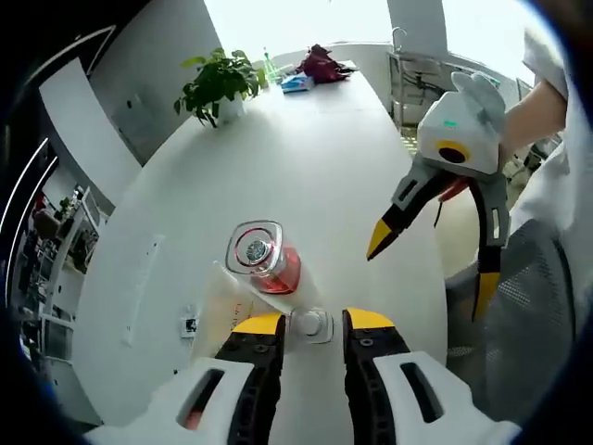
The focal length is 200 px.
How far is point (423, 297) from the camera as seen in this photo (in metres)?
0.212

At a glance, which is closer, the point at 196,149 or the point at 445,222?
the point at 196,149

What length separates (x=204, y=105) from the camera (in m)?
0.604

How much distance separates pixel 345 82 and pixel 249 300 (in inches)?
39.40

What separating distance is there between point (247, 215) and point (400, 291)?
11.61 inches

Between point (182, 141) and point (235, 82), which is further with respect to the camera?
point (182, 141)

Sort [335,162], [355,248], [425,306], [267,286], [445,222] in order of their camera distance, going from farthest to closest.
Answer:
1. [445,222]
2. [335,162]
3. [355,248]
4. [425,306]
5. [267,286]

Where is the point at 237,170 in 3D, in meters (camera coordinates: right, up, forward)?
(-0.160, 0.133, 0.472)

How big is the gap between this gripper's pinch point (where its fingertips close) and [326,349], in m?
0.142

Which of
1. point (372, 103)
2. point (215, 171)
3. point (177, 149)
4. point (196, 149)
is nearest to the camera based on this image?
point (215, 171)

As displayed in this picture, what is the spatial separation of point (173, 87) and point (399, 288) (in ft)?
9.498

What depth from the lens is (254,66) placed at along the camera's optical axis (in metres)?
1.547

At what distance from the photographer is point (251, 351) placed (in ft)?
0.208

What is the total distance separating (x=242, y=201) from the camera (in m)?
0.396

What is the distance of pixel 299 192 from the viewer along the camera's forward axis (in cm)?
37.2

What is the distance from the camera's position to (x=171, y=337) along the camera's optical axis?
0.248 meters

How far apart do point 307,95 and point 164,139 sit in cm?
273.9

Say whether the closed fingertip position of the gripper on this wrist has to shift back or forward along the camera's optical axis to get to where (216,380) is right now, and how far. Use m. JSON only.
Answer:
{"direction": "back", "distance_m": 0.078}

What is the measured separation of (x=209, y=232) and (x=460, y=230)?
4.687 ft

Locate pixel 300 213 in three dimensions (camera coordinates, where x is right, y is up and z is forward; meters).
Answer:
(0.001, 0.015, 0.342)

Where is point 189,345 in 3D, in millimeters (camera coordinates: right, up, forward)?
(-182, -203, 238)

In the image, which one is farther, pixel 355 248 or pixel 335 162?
pixel 335 162

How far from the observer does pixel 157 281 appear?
0.328 m

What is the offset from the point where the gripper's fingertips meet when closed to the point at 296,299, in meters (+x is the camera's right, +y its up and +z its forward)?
(-0.001, -0.013, 0.028)

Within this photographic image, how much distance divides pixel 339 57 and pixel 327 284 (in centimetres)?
207.6

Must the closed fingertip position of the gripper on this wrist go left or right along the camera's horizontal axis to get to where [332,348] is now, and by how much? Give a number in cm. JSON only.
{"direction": "right", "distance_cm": 4.3}

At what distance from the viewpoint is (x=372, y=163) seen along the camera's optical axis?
37.5cm
